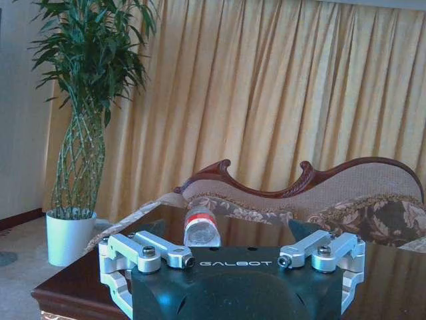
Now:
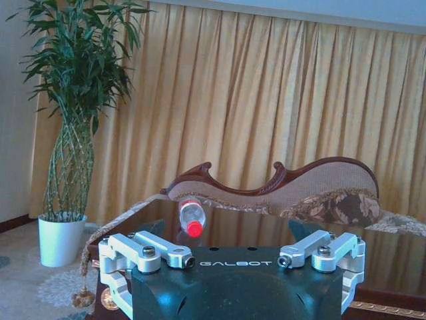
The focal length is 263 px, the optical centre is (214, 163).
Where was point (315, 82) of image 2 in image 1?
[349, 72]
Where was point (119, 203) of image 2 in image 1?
[132, 201]
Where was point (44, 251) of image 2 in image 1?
[52, 249]
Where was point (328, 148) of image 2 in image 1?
[362, 147]
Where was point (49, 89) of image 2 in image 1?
[59, 78]
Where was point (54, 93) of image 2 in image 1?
[65, 81]
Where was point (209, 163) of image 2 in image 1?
[228, 161]
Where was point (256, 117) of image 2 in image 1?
[281, 110]
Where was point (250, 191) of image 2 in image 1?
[273, 193]
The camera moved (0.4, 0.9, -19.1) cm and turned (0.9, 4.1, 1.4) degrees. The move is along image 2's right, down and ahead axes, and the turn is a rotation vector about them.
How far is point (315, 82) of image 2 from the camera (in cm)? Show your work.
In image 1: (349, 72)
Lens distortion: small
Without the rotation = (349, 72) rotated by (-0.9, -4.1, -1.4) degrees = (323, 77)
Parallax in x = 323 - 315 = 8 px, too small to triangulate
Depth by eye: about 254.1 cm
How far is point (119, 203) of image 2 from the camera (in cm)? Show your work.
In image 1: (132, 201)
Lens distortion: small
Without the rotation = (132, 201) rotated by (-0.9, -4.1, -1.4) degrees = (112, 209)
Parallax in x = 112 - 119 = -7 px, too small to triangulate
Depth by eye: about 261.8 cm
